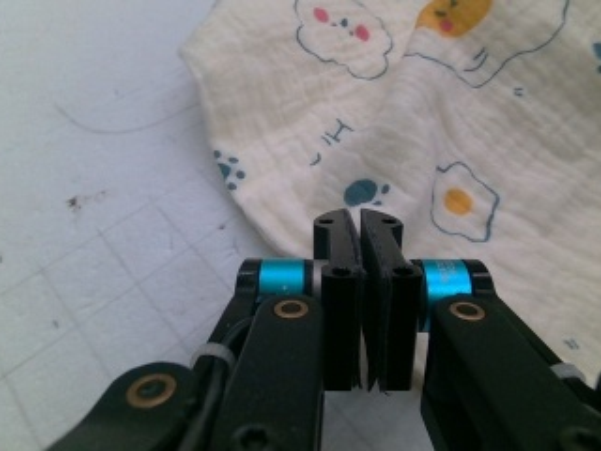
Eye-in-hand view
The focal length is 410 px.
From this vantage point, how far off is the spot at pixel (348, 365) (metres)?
0.079
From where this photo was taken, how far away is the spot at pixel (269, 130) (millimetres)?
160
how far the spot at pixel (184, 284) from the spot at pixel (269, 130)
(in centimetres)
6.8
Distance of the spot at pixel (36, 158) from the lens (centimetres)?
15.6
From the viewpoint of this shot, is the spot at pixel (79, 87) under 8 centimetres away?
No.
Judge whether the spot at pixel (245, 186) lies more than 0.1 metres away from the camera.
Yes.
